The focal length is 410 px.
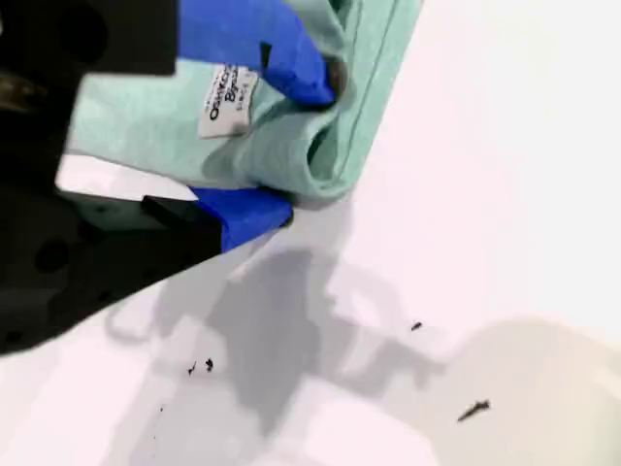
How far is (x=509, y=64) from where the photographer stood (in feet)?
0.315

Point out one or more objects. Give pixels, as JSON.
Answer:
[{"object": "white label", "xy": [225, 100]}]

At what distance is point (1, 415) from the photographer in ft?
0.627

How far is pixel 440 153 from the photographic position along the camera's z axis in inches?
4.02

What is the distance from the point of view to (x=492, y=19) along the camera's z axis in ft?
0.323

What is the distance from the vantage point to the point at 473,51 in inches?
3.92
